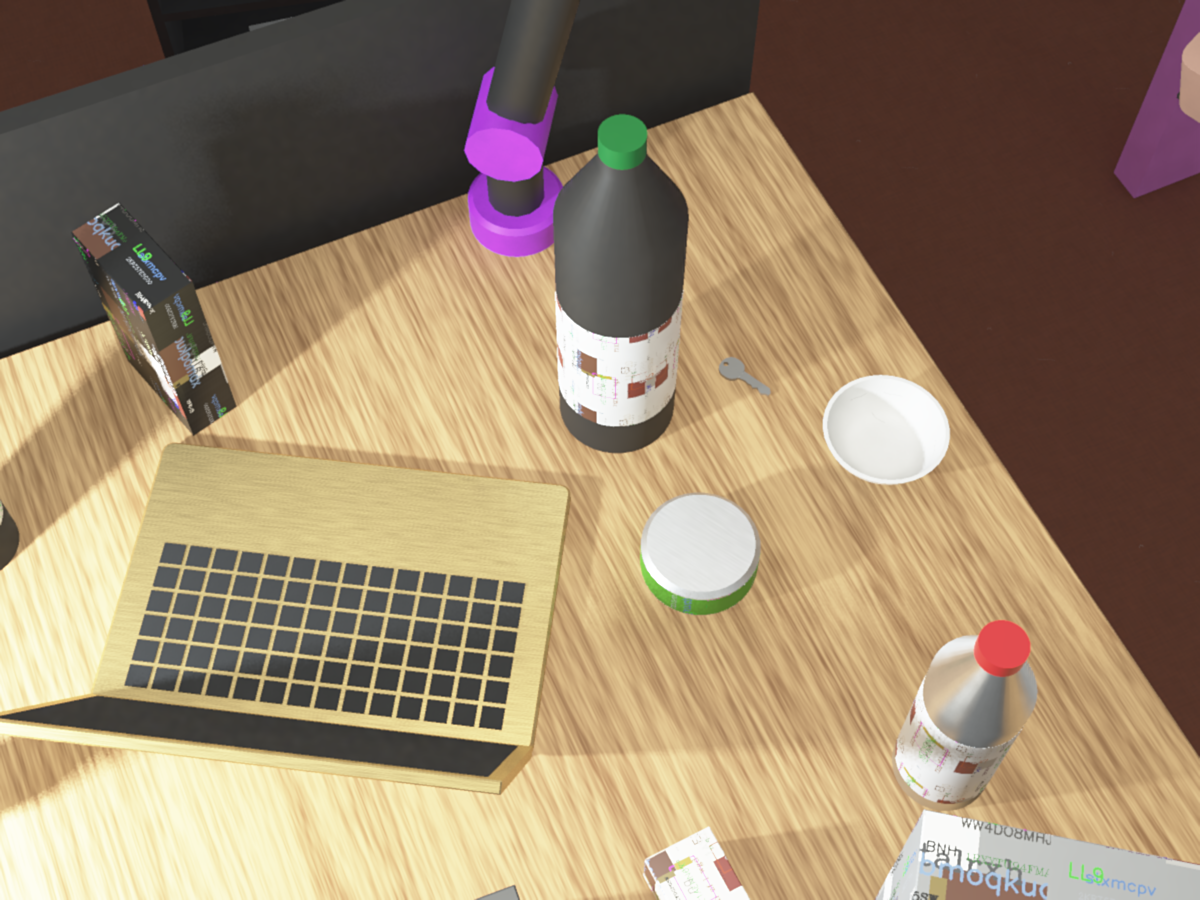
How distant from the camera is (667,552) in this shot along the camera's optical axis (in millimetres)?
1170

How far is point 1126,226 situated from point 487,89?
1.522 metres

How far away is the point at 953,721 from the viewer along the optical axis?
3.256 ft

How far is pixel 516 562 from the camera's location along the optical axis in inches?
46.90

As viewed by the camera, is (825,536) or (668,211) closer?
(668,211)

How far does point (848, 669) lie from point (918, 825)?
0.862ft

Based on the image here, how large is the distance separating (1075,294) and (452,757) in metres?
1.670

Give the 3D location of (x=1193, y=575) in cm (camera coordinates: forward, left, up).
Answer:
(219.7, -78.6, -16.6)

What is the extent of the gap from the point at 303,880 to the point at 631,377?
1.324ft

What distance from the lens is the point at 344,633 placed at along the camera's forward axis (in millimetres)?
1163

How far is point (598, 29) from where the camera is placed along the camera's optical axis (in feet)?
4.323

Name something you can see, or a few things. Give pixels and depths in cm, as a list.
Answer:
- bottle [619,292]: 107.1 cm
- key [739,373]: 128.3 cm

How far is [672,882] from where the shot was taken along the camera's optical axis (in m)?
1.049

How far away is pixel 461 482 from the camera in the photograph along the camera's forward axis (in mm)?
1224

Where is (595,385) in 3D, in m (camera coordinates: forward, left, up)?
(1.174, 0.003, 0.046)

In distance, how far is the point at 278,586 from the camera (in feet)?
3.872

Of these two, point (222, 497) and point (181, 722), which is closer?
point (181, 722)

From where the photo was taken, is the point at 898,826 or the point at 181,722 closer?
the point at 181,722
